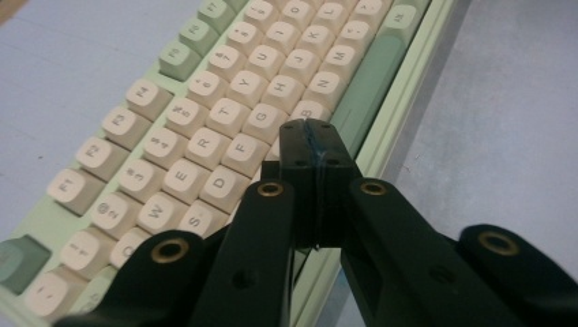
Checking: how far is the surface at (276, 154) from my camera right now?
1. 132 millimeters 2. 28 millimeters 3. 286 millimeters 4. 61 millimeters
1. 132 millimeters
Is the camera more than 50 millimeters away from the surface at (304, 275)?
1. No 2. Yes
2. Yes
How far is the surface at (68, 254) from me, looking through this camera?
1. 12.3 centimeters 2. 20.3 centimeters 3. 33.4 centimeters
1. 12.3 centimeters
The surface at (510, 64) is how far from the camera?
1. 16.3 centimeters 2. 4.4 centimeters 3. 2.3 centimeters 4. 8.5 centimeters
1. 16.3 centimeters
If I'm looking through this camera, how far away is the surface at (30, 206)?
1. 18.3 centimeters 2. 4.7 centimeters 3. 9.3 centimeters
1. 18.3 centimeters
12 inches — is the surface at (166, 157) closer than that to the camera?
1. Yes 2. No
1. Yes
